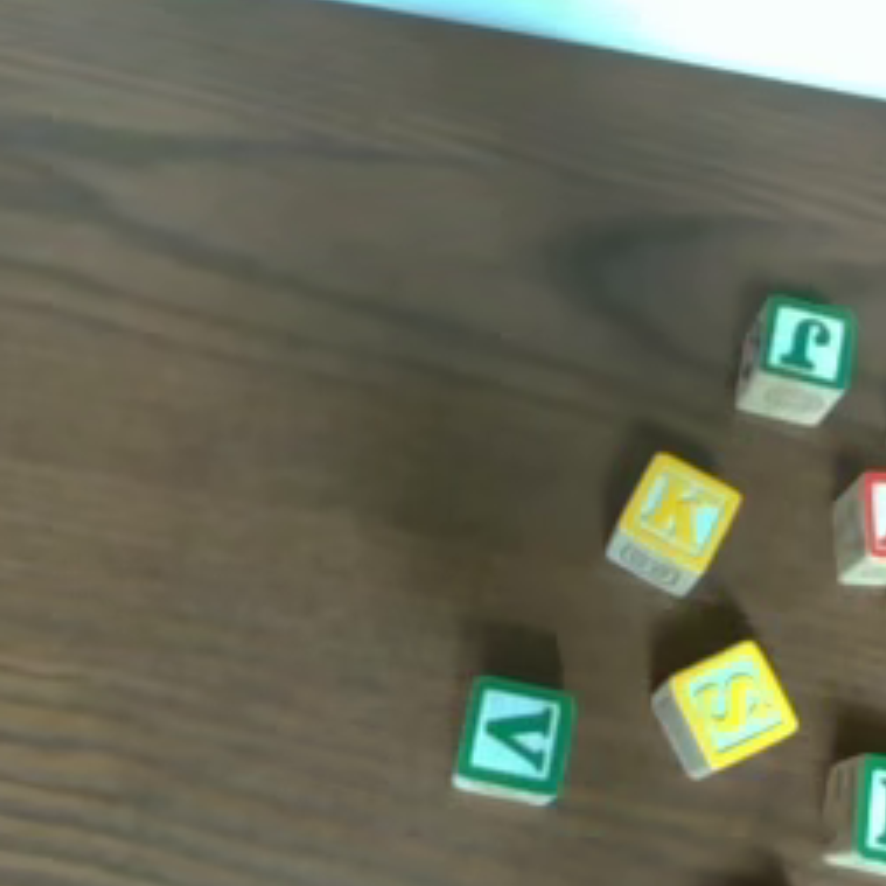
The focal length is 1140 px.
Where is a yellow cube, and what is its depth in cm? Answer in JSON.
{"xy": [723, 705], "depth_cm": 33.6}
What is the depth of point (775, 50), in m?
0.437
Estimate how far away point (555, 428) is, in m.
0.393
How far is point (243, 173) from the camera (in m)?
0.417
